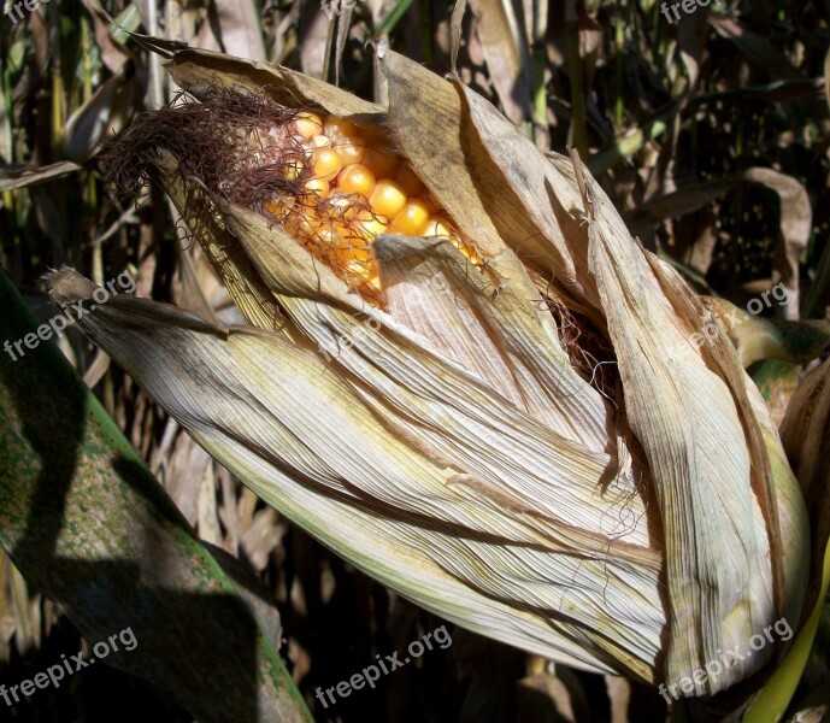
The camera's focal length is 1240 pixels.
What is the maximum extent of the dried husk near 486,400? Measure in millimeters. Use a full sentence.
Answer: From one end to the other, the dried husk near 486,400 is roughly 219 mm.
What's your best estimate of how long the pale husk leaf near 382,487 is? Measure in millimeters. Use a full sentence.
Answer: Physically, the pale husk leaf near 382,487 is about 201 mm in length.
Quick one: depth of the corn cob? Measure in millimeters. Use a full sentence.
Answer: In camera coordinates, the corn cob has a depth of 346 mm.
